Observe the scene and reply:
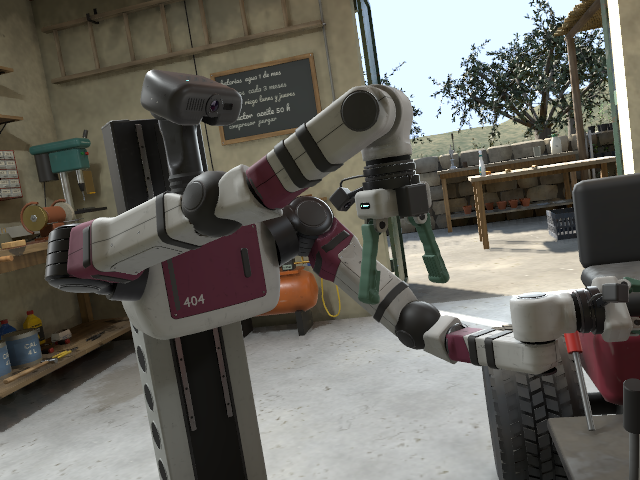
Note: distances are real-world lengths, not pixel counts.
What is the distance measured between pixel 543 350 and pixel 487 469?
1085 millimetres

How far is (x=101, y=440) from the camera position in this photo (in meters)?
2.42

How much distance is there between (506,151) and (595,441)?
740.5cm

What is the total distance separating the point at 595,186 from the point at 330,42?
2.49m

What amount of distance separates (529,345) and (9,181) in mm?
3490

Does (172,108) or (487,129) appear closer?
(172,108)

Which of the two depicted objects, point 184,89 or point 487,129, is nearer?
point 184,89

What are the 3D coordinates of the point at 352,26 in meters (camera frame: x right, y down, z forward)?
(0.209, -1.373, 3.622)

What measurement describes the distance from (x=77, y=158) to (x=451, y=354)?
11.141ft

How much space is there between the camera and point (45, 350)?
10.852ft

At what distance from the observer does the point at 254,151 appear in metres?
3.87

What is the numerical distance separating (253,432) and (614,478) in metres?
0.70

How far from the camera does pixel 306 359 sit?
3110mm

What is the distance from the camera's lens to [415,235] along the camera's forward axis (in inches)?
319.57

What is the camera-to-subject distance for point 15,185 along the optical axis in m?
3.49

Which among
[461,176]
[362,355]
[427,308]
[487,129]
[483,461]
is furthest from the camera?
[487,129]

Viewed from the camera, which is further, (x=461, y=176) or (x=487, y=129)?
(x=487, y=129)

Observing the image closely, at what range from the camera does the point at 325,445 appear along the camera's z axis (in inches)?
81.00

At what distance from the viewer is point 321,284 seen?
3.62 m

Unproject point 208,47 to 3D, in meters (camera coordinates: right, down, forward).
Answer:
(-0.743, -1.283, 3.753)

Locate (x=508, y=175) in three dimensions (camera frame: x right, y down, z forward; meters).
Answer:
(1.931, -0.661, 5.769)

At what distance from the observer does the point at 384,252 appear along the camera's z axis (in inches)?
148.34

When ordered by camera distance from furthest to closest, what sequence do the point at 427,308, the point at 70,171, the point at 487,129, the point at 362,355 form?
the point at 487,129 → the point at 70,171 → the point at 362,355 → the point at 427,308
